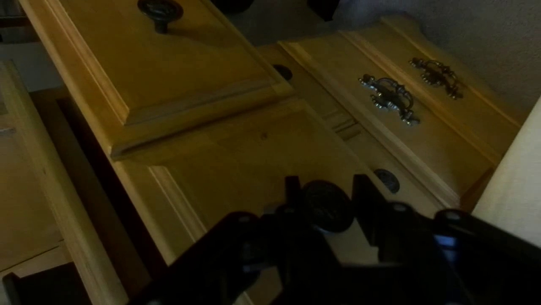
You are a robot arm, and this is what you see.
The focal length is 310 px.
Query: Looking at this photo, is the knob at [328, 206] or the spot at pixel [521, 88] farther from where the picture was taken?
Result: The spot at pixel [521, 88].
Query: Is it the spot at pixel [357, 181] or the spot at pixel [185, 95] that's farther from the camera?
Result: The spot at pixel [185, 95].
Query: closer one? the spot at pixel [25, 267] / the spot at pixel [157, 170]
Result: The spot at pixel [157, 170].
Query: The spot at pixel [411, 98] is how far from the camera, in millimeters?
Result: About 427 mm.
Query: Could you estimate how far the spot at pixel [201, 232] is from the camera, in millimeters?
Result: About 168 mm.
